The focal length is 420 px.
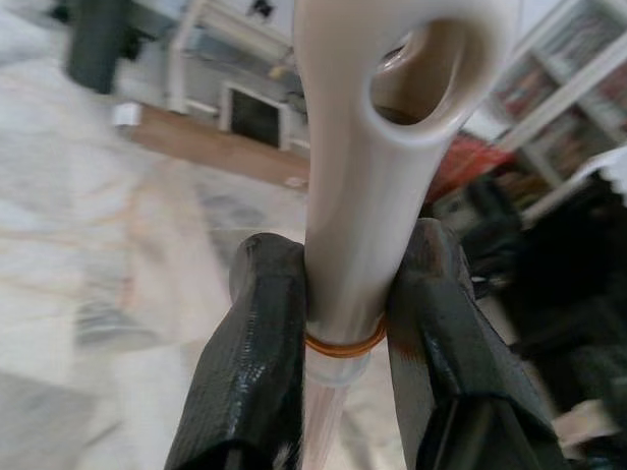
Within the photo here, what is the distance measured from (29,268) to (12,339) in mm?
137

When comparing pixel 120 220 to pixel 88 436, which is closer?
pixel 88 436

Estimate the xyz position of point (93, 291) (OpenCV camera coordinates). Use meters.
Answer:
(-0.445, 0.114, 0.834)

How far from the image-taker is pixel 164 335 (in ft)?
2.822

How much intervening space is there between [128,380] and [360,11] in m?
0.858

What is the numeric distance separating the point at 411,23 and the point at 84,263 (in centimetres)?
93.0

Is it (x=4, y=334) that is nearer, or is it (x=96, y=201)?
(x=4, y=334)

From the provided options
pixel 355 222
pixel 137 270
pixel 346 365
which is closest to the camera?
pixel 355 222

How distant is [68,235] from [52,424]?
36.9 cm

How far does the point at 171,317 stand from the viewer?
890 millimetres

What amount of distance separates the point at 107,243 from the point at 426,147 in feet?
3.157

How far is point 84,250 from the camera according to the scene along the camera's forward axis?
87.0cm

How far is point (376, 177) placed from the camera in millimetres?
68

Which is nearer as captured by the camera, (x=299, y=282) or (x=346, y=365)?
(x=299, y=282)

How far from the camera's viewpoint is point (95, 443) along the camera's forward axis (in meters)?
0.722

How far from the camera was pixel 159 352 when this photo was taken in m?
0.837

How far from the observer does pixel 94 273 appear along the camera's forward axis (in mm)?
855

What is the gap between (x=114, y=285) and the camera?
864 millimetres

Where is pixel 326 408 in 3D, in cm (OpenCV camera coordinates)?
(0.4, 5.2, 12.4)

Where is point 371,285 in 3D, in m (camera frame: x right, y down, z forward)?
(0.012, 0.010, 0.084)

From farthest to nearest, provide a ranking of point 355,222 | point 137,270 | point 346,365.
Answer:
1. point 137,270
2. point 346,365
3. point 355,222

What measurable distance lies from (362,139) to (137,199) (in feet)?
3.443

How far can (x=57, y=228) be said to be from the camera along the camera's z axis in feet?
2.836
